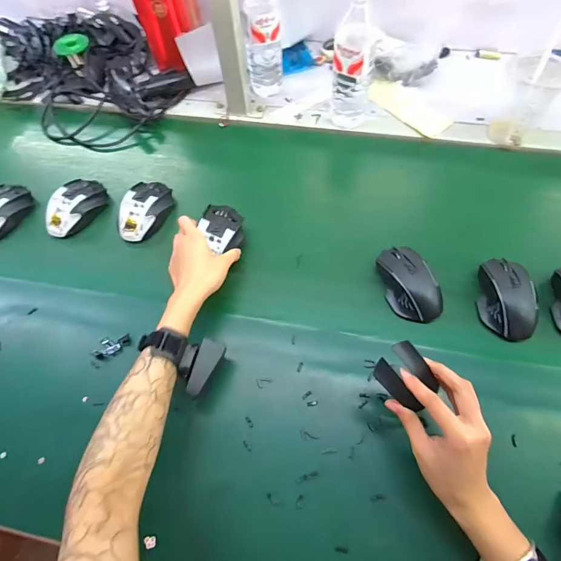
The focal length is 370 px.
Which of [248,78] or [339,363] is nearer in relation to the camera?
[339,363]

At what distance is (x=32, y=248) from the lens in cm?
62.0

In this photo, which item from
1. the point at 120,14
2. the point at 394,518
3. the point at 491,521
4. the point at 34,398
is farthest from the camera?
the point at 120,14

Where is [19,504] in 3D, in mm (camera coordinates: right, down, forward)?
(-302, 260, 432)

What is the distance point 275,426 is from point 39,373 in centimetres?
32.7

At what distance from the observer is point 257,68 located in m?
0.71

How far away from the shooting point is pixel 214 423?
45.9 centimetres

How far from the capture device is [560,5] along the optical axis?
2.628 ft

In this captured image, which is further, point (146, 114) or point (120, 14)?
point (120, 14)

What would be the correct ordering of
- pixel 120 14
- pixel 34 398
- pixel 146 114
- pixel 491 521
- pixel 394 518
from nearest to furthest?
pixel 491 521
pixel 394 518
pixel 34 398
pixel 146 114
pixel 120 14

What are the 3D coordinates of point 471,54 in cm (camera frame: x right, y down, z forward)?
(41.2, -48.7, 80.5)

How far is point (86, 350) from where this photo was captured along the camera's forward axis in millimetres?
513

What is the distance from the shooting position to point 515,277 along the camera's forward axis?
50.6cm

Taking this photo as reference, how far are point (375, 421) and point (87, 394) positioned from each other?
0.37m

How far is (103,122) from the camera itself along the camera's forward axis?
741 mm

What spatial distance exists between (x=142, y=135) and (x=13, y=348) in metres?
0.47

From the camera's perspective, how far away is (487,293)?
1.707ft

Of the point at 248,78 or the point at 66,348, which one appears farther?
the point at 248,78

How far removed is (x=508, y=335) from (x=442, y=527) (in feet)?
0.82

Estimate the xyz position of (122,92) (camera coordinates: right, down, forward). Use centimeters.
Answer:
(-30.9, -36.7, 73.1)

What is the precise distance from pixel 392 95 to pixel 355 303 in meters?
0.52

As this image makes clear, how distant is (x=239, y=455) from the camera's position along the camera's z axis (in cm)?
44.4

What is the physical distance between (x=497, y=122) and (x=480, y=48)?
10.35 inches
